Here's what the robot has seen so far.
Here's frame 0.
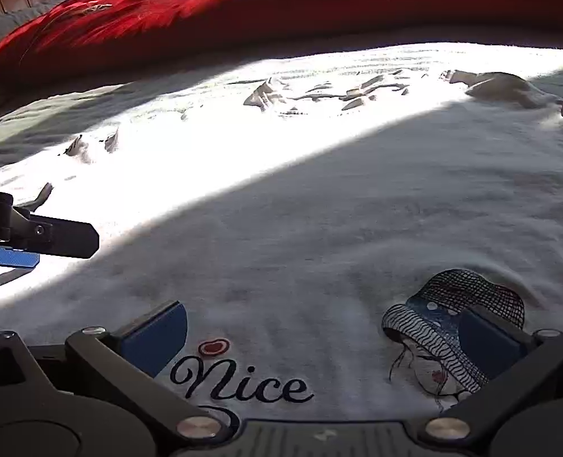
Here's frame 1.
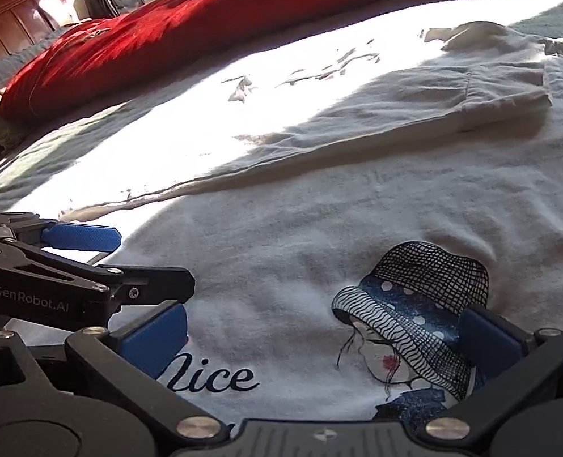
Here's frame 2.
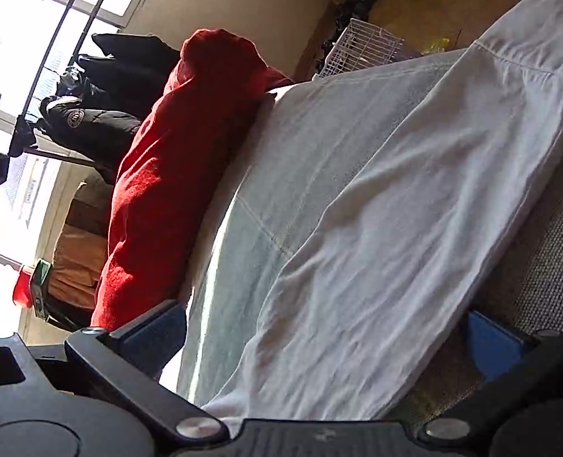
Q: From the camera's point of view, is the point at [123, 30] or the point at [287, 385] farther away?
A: The point at [123, 30]
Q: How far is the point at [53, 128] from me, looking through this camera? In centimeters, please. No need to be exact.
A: 138 centimeters
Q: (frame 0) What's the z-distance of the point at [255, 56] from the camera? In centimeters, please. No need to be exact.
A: 61 centimeters
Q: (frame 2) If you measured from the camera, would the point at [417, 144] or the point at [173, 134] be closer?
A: The point at [417, 144]
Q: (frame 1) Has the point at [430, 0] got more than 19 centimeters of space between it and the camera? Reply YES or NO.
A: YES
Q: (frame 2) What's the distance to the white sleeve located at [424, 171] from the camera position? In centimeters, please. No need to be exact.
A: 18 centimeters
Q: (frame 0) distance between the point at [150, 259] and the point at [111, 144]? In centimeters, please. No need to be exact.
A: 23 centimeters
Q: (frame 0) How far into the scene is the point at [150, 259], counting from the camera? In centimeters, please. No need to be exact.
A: 25 centimeters
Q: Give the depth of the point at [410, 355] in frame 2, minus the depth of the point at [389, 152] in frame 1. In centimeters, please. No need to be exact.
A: -9 centimeters
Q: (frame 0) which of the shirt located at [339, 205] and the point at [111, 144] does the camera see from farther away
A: The point at [111, 144]
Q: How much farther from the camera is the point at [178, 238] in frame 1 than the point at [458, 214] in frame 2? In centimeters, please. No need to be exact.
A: 10 centimeters
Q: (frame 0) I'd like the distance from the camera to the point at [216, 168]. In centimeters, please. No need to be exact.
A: 32 centimeters
